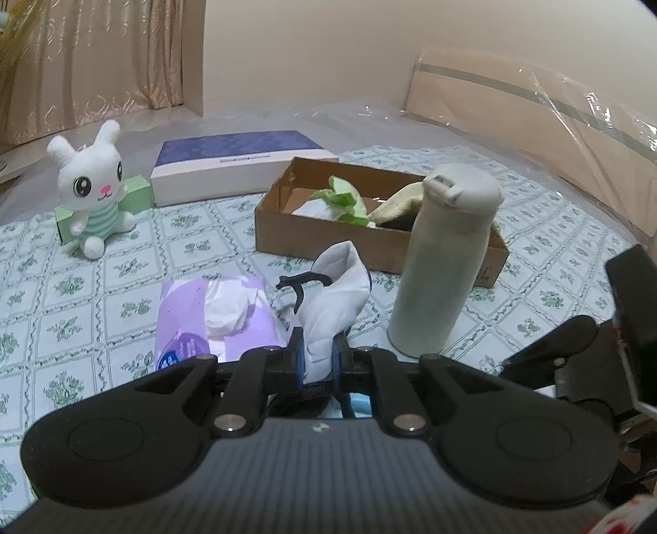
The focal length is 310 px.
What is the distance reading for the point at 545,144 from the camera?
1032 millimetres

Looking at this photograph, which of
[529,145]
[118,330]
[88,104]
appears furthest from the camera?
[88,104]

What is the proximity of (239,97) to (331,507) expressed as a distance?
55.72 inches

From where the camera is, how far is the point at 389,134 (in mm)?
1021

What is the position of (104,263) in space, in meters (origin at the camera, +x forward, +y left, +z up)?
(0.351, 0.300, -0.005)

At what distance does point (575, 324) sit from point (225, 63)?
1.382 m

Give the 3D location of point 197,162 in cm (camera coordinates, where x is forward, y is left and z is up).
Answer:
(51.3, 22.4, 18.0)

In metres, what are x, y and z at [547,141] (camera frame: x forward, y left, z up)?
(1.016, -1.027, 0.534)

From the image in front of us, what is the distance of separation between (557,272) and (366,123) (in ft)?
3.080

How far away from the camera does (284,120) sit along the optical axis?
1075mm

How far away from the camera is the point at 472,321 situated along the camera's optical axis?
0.323 m

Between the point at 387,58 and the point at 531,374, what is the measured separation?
1.753m

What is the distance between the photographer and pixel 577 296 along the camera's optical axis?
0.364 meters

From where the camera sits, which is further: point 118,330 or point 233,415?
point 118,330

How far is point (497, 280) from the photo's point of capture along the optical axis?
395 mm

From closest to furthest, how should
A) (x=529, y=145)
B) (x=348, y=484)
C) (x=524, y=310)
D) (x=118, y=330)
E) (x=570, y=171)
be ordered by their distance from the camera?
1. (x=348, y=484)
2. (x=118, y=330)
3. (x=524, y=310)
4. (x=570, y=171)
5. (x=529, y=145)

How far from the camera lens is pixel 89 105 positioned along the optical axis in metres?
1.282

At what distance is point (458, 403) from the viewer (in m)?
0.063

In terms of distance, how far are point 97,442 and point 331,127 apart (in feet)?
3.693

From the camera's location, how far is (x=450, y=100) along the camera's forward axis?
1.412 metres

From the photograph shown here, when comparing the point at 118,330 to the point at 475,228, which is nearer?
the point at 475,228

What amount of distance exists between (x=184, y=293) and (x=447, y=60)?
5.915 feet
